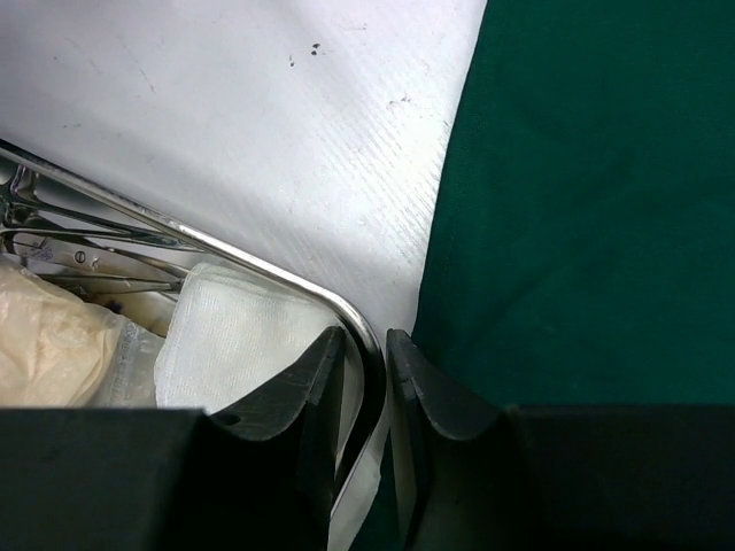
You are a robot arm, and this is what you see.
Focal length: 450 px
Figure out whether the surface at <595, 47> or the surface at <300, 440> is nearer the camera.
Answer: Checking the surface at <300, 440> against the surface at <595, 47>, the one with less depth is the surface at <300, 440>.
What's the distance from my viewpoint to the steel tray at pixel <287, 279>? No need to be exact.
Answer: In camera coordinates, the steel tray at pixel <287, 279> has a depth of 0.17 metres.
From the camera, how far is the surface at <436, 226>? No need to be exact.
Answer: The surface at <436, 226> sits 0.17 metres from the camera.
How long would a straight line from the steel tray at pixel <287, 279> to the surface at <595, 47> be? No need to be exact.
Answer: The segment joining the steel tray at pixel <287, 279> and the surface at <595, 47> has a length of 0.14 metres.
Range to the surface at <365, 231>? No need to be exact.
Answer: The camera is separated from the surface at <365, 231> by 0.17 metres.
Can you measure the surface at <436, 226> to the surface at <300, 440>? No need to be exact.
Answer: Straight-line distance, the surface at <436, 226> to the surface at <300, 440>: 0.11 metres.
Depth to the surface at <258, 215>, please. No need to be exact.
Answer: The surface at <258, 215> sits 0.18 metres from the camera.
